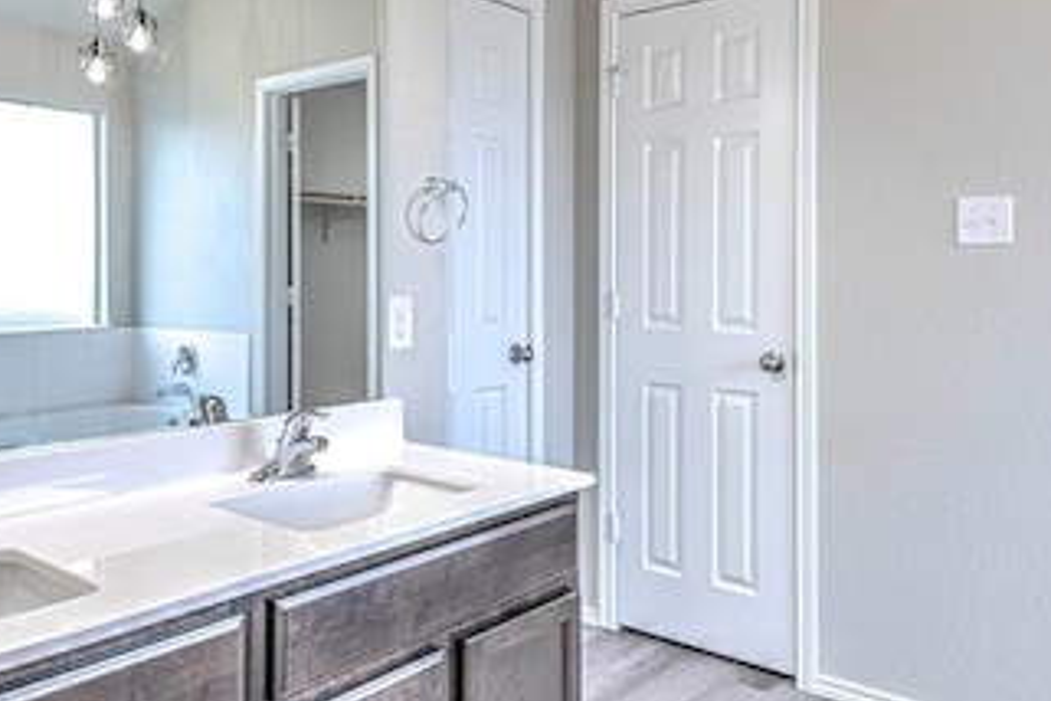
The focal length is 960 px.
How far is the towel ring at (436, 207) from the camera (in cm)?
232.0
